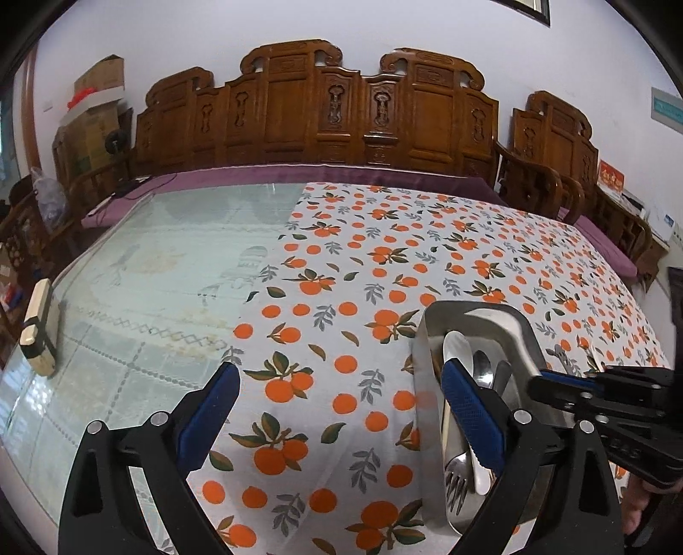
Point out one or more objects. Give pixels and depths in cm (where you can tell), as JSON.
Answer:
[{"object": "grey metal tray", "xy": [508, 316], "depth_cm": 23.7}, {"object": "small block", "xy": [39, 325]}, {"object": "metal fork", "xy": [456, 478]}]

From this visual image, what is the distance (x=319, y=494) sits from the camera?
15.6 cm

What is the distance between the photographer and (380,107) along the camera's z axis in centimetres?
100.7

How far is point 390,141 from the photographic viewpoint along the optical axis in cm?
107.6

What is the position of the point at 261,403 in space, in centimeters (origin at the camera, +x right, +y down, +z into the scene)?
(-7.2, 10.1, 21.4)

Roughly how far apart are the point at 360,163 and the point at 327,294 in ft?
3.359

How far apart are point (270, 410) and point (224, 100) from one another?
1477mm

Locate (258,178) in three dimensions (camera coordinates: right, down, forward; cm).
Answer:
(-34.1, -46.2, 97.8)

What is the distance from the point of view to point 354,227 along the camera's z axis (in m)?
0.448

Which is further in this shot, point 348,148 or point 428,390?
point 348,148

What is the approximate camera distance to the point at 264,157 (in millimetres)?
1155

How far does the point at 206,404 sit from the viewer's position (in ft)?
0.256

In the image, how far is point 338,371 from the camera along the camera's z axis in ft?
0.799

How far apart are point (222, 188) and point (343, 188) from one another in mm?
323

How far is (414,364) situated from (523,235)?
1.500 ft

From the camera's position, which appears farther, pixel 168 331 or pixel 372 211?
pixel 372 211

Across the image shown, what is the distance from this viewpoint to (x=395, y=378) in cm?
23.8

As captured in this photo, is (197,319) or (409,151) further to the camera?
(409,151)
